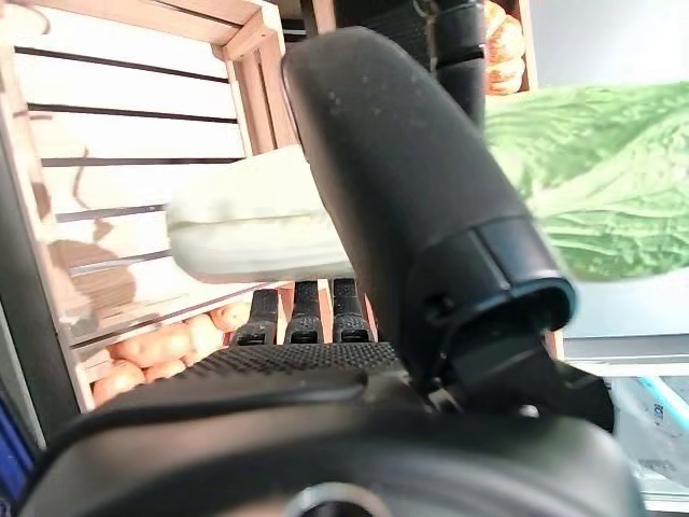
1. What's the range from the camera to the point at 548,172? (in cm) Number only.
14.6
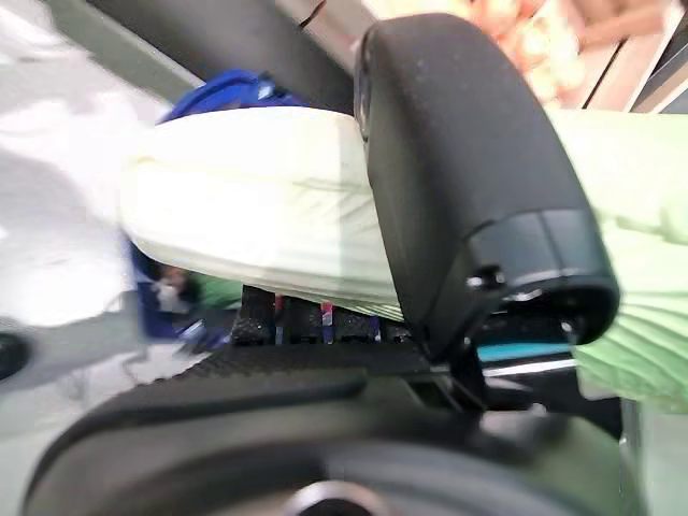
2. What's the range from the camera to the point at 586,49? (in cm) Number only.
53.6
